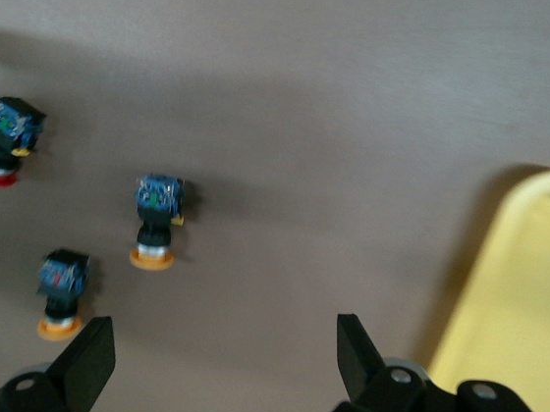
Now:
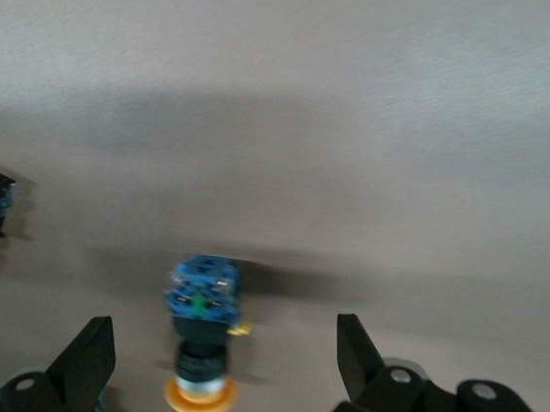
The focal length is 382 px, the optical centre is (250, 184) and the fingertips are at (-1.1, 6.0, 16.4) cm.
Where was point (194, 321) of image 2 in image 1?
[150, 210]
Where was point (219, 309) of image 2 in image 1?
[166, 205]
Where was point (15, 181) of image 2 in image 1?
[47, 116]
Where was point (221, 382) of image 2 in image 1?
[163, 250]
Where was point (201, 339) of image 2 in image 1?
[153, 222]
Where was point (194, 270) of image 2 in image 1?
[154, 179]
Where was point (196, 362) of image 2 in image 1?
[150, 234]
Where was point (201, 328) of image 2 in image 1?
[154, 215]
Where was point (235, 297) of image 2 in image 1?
[176, 199]
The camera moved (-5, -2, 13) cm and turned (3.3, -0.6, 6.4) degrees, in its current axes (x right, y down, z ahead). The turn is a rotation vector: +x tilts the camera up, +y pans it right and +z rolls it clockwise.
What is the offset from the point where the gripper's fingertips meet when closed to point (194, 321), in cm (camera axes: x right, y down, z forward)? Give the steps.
Match in image 1: (150, 210)
Lens distortion: small
With the camera's turn undone = (150, 210) rotated by (-3.3, 0.6, -6.4) degrees = (158, 243)
Disparity in y = 243 - 321 = -78 px
Pixels from centre = 243 - 184 = 59 px
Depth = (focal length * move down - pixels from centre * move ahead) / disparity = (382 * (-2) - 59 * 13) / (-78) = (-764 - 767) / (-78) = -1531 / (-78) = 19.6 cm
Right of the camera = (x - centre x) * depth / focal length = (194 - 250) * 19.6 / 382 = -2.9 cm
Down from the camera = (y - centre y) * depth / focal length = (321 - 184) * 19.6 / 382 = 7.0 cm
Offset = (right, down, depth) - fingertips = (-2.9, 7.0, 19.6) - (-1.1, 6.0, 16.4) = (-1.8, 1.0, 3.2) cm
Between the fingers? no
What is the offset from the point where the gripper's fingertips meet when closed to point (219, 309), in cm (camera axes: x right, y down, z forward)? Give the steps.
Match in image 1: (166, 205)
Lens distortion: small
With the camera's turn undone = (166, 205) rotated by (-3.3, 0.6, -6.4) degrees = (174, 236)
Disparity in y = 236 - 309 = -73 px
Pixels from centre = 236 - 184 = 52 px
Depth = (focal length * move down - pixels from centre * move ahead) / disparity = (382 * (-2) - 52 * 13) / (-73) = (-764 - 676) / (-73) = -1440 / (-73) = 19.7 cm
Right of the camera = (x - centre x) * depth / focal length = (219 - 250) * 19.7 / 382 = -1.6 cm
Down from the camera = (y - centre y) * depth / focal length = (309 - 184) * 19.7 / 382 = 6.4 cm
Offset = (right, down, depth) - fingertips = (-1.6, 6.4, 19.7) - (-1.1, 6.0, 16.4) = (-0.5, 0.4, 3.3) cm
Between the fingers? no
